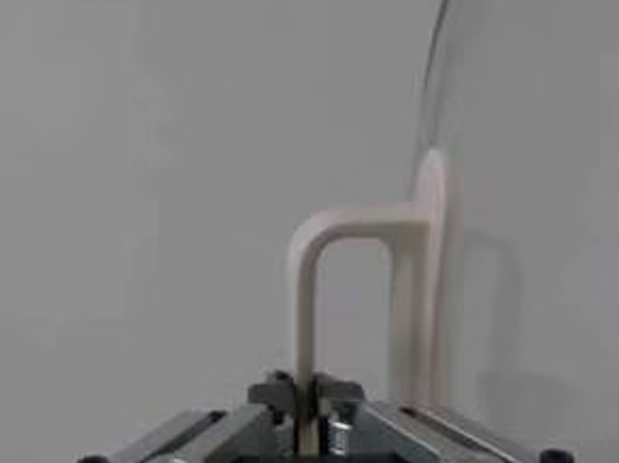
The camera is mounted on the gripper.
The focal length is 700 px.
> Which of the two, the spot at (409, 260) or the spot at (15, 374), is further from the camera?
the spot at (15, 374)
> Which object, the spot at (186, 461) or the spot at (354, 330), has more distance to the camera?
the spot at (354, 330)
> Tell me how far into the scene the spot at (375, 90) sits, measured from the camera. I need it in millimetres.
approx. 540 mm
> Roughly how far is the spot at (30, 49) from the spot at (354, 330) in the actual scene? I need it in millimetres.
approx. 343 mm
> How much distance separates the camera from the spot at (30, 49)? I need it in millimetres.
approx. 522 mm
